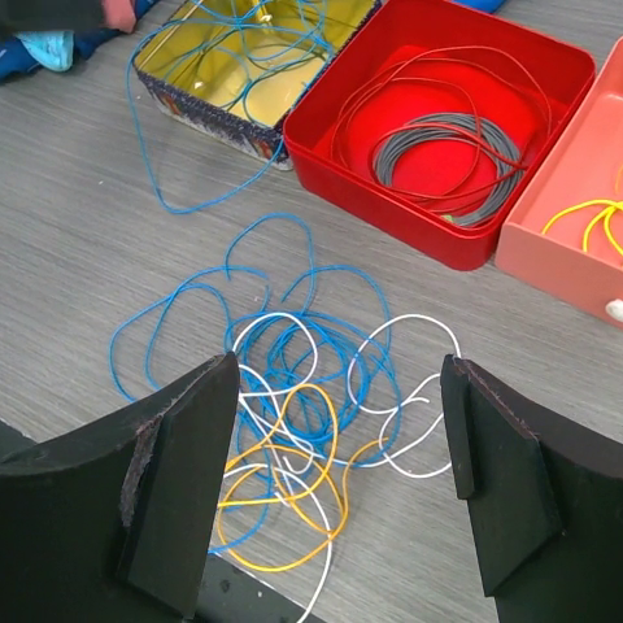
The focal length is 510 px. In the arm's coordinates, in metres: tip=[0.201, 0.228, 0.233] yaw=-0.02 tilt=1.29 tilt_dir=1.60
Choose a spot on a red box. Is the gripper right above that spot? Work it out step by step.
Red box: at (387, 208)
Where the gripper would land: (396, 461)
Offset right in the picture ≈ 0.001 m
Offset up in the picture ≈ 0.176 m
Picture right, in the arm's axes = (cos(yaw), sin(yaw)) = (cos(-0.02), sin(-0.02)) = (1.000, -0.020)
Picture up, in the arm's axes = (-sin(yaw), cos(yaw)) = (0.020, 1.000)
Move = offset right × picture right + offset up × picture up = 0.001 × (1.000, -0.020) + 0.176 × (0.020, 1.000) = (0.005, 0.176) m
Goal = tip + move = (0.201, 0.228) + (0.005, 0.176) = (0.206, 0.404) m
Length of the move = √(0.005² + 0.176²) = 0.176 m
Lined up (within 0.02 m)? 0.176 ≥ 0.02, so no
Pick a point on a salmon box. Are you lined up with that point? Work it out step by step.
Salmon box: at (556, 279)
Where the gripper would land: (396, 461)
Offset right in the picture ≈ 0.116 m
Offset up in the picture ≈ 0.119 m
Picture right, in the arm's axes = (cos(yaw), sin(yaw)) = (cos(-0.02), sin(-0.02)) = (1.000, -0.020)
Picture up, in the arm's axes = (-sin(yaw), cos(yaw)) = (0.020, 1.000)
Move = offset right × picture right + offset up × picture up = 0.116 × (1.000, -0.020) + 0.119 × (0.020, 1.000) = (0.118, 0.117) m
Goal = tip + move = (0.201, 0.228) + (0.118, 0.117) = (0.319, 0.345) m
Length of the move = √(0.118² + 0.117²) = 0.166 m
Lined up (within 0.02 m)? 0.166 ≥ 0.02, so no
